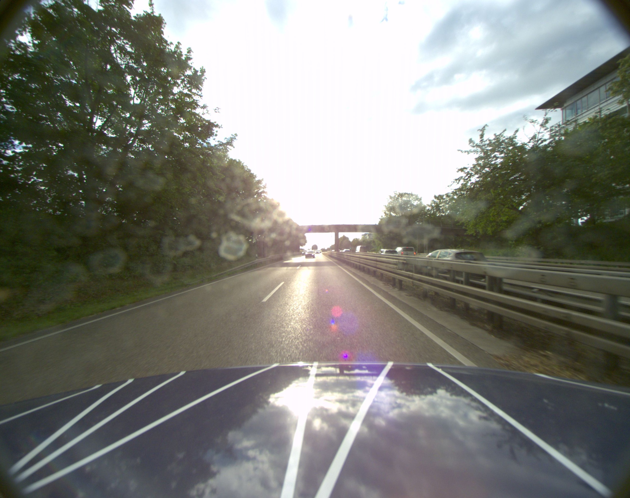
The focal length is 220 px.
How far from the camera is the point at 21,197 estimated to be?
8.25 m

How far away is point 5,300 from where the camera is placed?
6943mm

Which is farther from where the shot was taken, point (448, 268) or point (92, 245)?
point (92, 245)

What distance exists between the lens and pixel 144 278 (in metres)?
12.6

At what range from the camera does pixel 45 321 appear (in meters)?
6.15

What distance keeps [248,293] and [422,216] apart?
4604 centimetres

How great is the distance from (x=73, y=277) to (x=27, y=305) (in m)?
2.10

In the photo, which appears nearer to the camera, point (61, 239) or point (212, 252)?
point (61, 239)

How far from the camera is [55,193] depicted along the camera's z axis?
957 centimetres

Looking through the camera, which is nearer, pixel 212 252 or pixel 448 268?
pixel 448 268

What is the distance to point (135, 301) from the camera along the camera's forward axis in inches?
311

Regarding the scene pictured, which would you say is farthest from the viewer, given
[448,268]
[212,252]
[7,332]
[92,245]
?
[212,252]

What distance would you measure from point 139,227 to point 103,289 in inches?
190

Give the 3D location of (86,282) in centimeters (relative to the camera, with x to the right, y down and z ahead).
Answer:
(-989, 134, 954)

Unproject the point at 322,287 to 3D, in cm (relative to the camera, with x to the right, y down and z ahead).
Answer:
(28, 154, 944)

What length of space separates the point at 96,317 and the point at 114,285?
589 cm

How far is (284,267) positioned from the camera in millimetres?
20469

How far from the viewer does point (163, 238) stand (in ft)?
53.8

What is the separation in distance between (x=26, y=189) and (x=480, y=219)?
100 feet

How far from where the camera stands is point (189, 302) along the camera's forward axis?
7.46 meters

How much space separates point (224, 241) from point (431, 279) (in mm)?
23351

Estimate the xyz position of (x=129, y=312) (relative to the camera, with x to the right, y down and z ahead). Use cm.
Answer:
(-542, 176, 642)

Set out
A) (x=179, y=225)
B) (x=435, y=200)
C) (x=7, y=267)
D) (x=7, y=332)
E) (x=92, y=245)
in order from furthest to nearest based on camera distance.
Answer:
(x=435, y=200) > (x=179, y=225) > (x=92, y=245) > (x=7, y=267) > (x=7, y=332)
